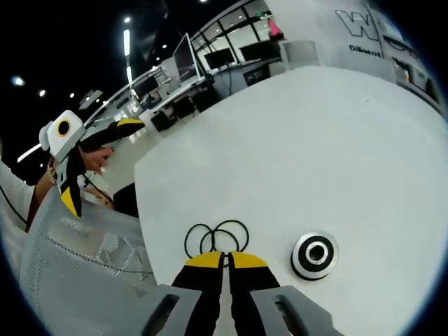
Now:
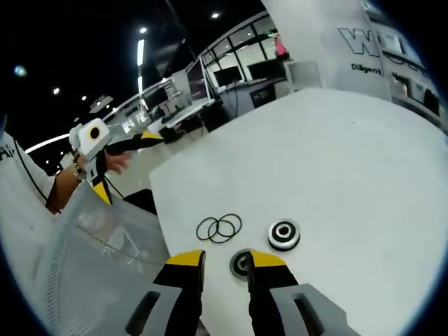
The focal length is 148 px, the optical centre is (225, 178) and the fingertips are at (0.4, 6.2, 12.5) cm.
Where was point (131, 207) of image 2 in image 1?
[109, 212]
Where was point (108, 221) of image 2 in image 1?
[81, 233]
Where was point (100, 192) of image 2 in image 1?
[66, 200]
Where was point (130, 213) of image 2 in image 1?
[107, 219]
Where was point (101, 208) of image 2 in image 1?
[71, 220]
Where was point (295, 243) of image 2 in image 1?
[330, 270]
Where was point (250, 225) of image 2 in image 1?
[259, 238]
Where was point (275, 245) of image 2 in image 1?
[302, 273]
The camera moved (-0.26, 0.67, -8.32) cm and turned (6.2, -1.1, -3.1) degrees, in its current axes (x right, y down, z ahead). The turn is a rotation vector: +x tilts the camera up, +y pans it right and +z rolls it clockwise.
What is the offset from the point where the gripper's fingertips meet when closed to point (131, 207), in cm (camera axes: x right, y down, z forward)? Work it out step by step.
Same point in image 1: (109, 212)
Lens distortion: too large to triangulate
Estimated depth ≈ 28.2 cm
Right of the camera ≈ -21.2 cm
Down from the camera ≈ 6.6 cm
From the fingertips = (right, down, depth) - fingertips = (-21.2, 6.6, 28.2) - (0.4, 6.2, 12.5) = (-21.6, 0.4, 15.7) cm
Between the fingers? no
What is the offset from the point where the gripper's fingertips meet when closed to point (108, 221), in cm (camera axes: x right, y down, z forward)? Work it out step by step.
Same point in image 1: (81, 233)
Lens distortion: too large to triangulate
Estimated depth ≈ 20.7 cm
Right of the camera ≈ -22.4 cm
Down from the camera ≈ 8.3 cm
From the fingertips = (right, down, depth) - fingertips = (-22.4, 8.3, 20.7) - (0.4, 6.2, 12.5) = (-22.8, 2.1, 8.2) cm
Between the fingers? no
